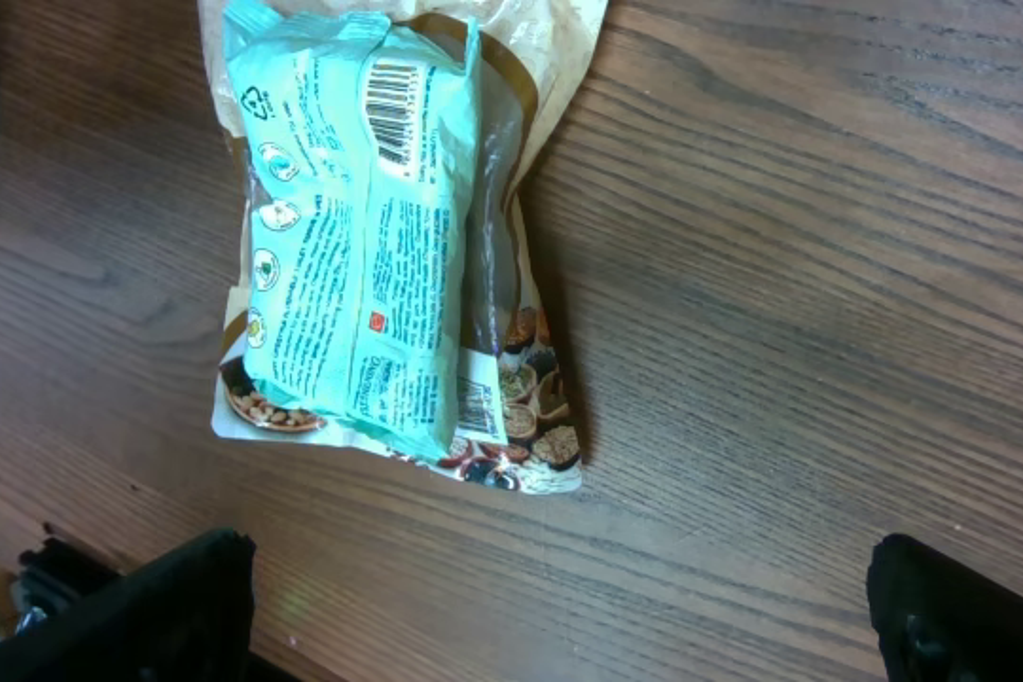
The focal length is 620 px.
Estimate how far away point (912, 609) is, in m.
0.08
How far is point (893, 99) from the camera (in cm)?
16.8
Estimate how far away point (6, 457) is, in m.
0.37
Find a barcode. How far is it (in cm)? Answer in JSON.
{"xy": [394, 82], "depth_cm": 15.1}
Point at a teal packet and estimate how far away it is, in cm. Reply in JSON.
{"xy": [360, 101], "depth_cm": 15.5}
